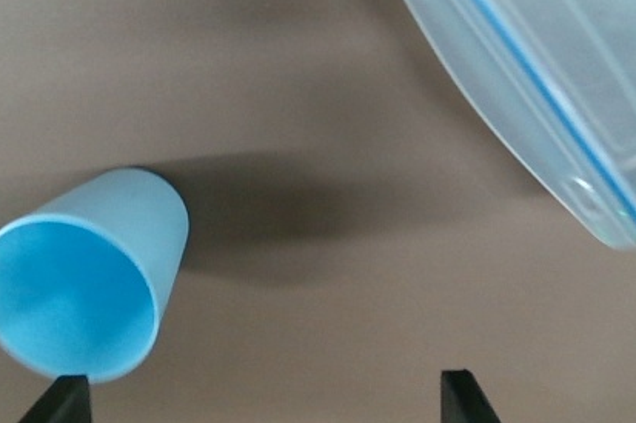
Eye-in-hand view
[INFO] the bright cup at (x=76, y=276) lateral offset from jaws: 10.0 cm to the left
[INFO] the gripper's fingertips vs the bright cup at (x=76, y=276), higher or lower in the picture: lower
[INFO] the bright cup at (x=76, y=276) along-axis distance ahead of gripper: 12.4 cm
